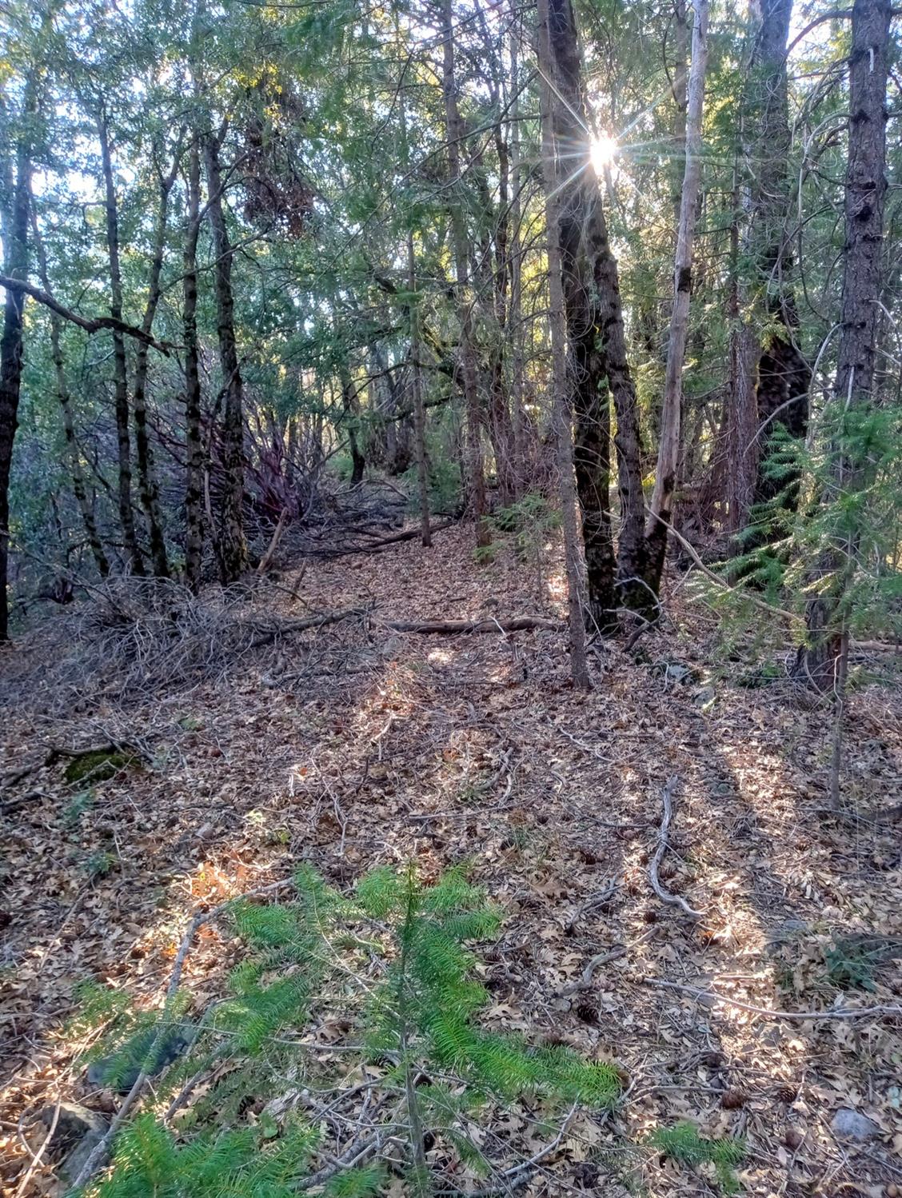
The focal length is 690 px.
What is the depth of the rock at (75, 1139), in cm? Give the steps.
Opposite edges: (102, 1115), (61, 1179)
Physical size ≈ 27.1 cm
Size in the image = √((102 − 61)² + (1179 − 1115)²) = 76 px
Distance = focal length × physical size / size in the image = 690 × 27.1 / 76 = 246.0 cm
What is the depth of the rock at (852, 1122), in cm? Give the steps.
Opposite edges: (833, 1115), (873, 1137)
Physical size ≈ 15.3 cm
Size in the image = √((873 − 833)² + (1137 − 1115)²) = 46 px
Distance = focal length × physical size / size in the image = 690 × 15.3 / 46 = 229.5 cm
